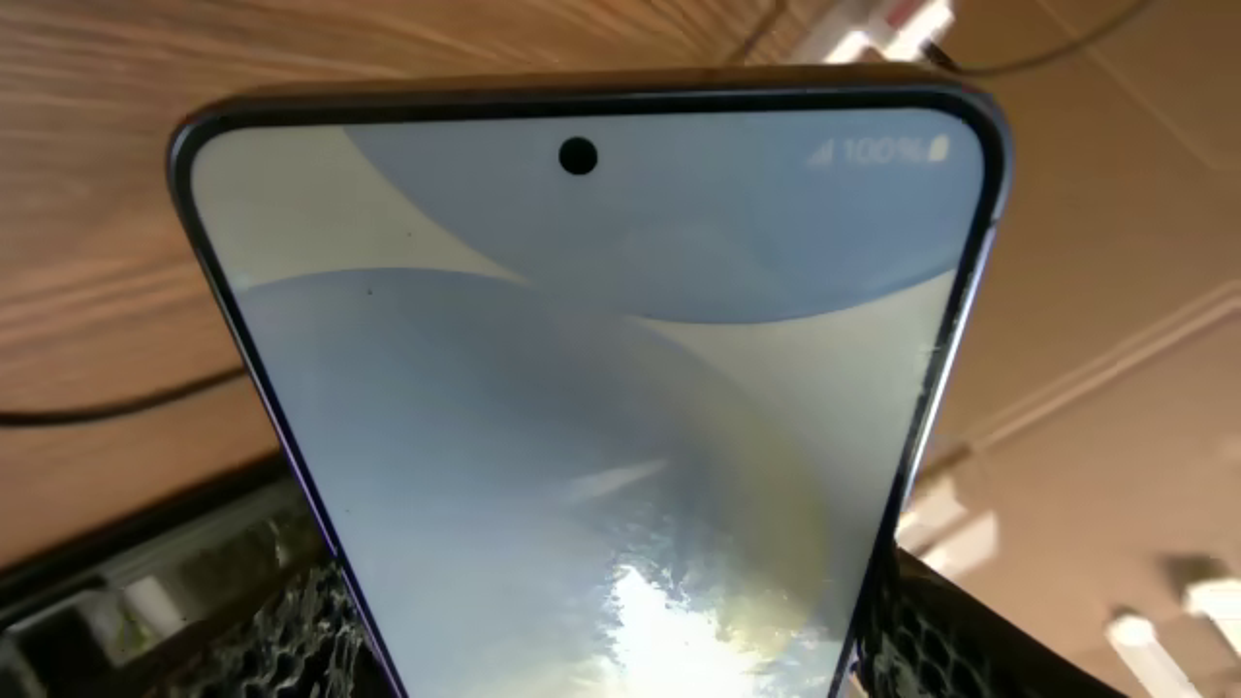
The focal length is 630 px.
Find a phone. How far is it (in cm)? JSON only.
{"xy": [596, 287], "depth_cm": 6.5}
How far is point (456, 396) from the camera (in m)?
0.073
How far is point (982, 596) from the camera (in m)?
0.906
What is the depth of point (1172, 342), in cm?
72.1
